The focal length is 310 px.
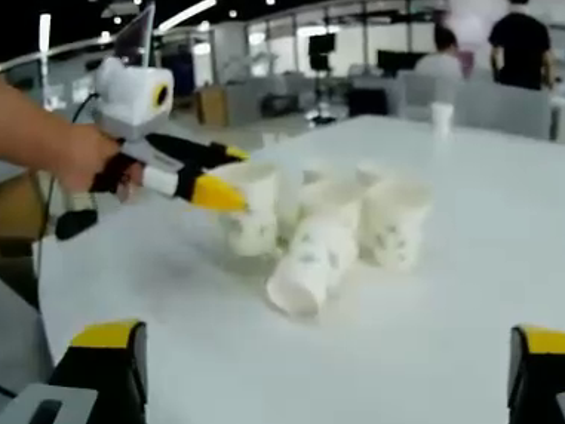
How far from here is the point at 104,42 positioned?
4.645 meters

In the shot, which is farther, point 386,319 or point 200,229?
point 200,229

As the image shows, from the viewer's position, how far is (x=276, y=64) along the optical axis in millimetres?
5074

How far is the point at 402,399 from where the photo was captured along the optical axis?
19.2 centimetres

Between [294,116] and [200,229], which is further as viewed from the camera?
[294,116]

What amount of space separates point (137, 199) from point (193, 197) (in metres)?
0.409

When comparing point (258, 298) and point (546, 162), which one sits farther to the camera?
point (546, 162)

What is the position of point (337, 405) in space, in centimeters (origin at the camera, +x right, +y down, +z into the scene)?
(3.6, 14.5, 19.9)

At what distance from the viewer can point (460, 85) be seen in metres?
0.922

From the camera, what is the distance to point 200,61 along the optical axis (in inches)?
199.63

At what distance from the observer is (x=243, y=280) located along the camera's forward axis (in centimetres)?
35.3

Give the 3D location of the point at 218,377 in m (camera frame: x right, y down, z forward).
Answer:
(-0.057, 0.138, 0.235)

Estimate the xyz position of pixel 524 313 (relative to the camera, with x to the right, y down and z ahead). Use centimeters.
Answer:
(23.1, 10.6, 22.9)

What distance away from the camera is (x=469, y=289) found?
0.916 feet

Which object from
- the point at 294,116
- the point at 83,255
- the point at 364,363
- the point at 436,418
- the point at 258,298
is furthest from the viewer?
the point at 294,116

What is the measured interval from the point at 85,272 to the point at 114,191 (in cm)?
18.0

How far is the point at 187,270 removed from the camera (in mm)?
380

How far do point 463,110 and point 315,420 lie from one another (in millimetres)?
1088

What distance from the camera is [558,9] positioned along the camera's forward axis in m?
2.389

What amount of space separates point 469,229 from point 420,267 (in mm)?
121

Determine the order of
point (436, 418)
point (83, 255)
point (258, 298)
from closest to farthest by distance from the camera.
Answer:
point (436, 418), point (258, 298), point (83, 255)

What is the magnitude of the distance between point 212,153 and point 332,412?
0.924 feet

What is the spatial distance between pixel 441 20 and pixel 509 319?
10.250ft
